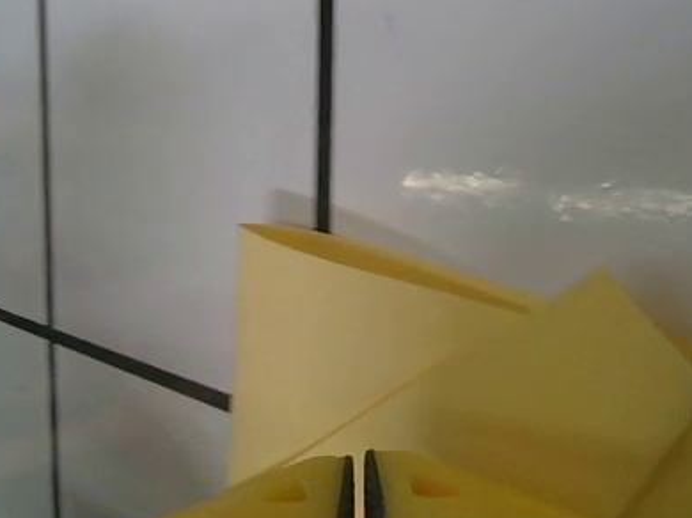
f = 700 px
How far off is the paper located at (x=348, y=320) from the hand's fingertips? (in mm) Around 29 millimetres to the paper located at (x=348, y=320).
